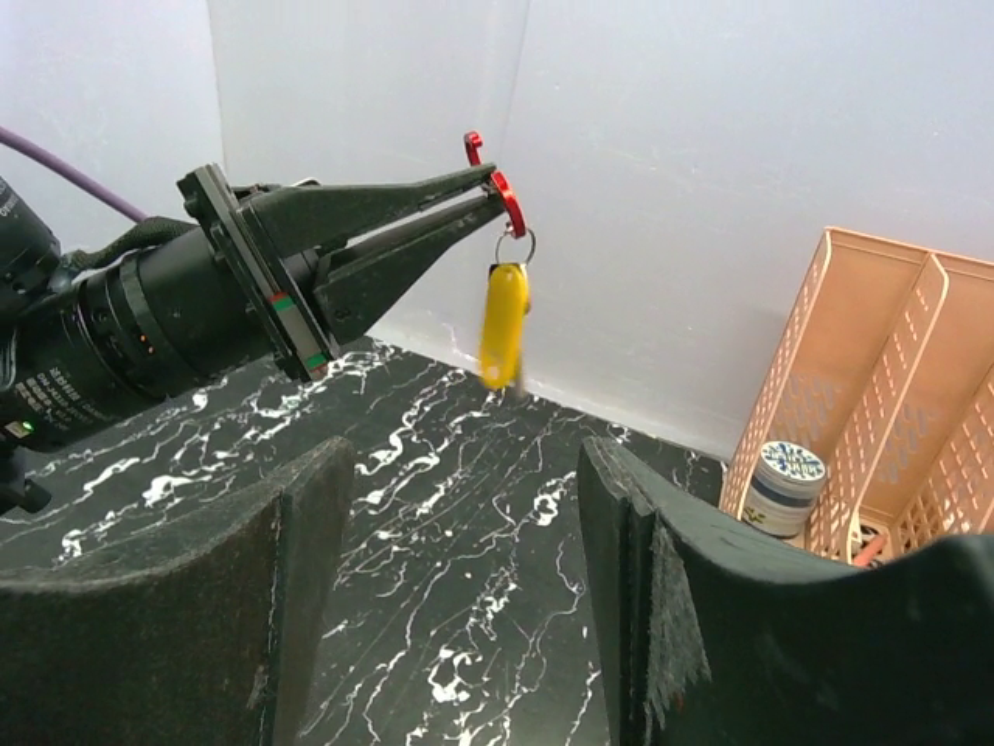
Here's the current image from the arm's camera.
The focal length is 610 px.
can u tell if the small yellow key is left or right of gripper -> The side of the gripper that the small yellow key is on is the right.
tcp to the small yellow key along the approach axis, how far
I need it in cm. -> For the fingertips to be even with the small yellow key, the arm must advance 8.1 centimetres.
